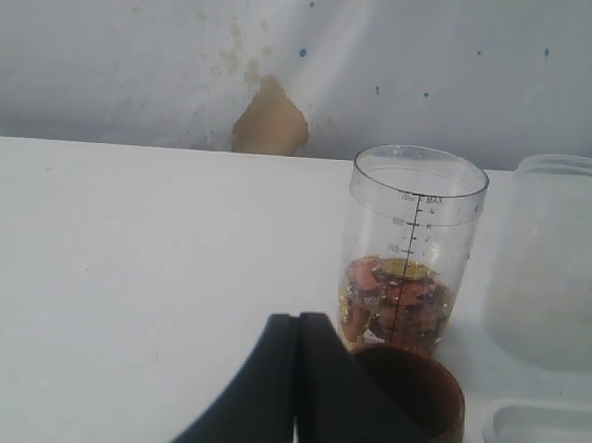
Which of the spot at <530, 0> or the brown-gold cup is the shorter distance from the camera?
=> The brown-gold cup
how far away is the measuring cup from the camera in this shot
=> 31.5 cm
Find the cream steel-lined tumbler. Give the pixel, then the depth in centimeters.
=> No cream steel-lined tumbler visible
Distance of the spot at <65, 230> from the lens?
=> 51.6 cm
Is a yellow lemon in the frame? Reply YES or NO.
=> NO
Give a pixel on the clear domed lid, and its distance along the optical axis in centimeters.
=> Not visible
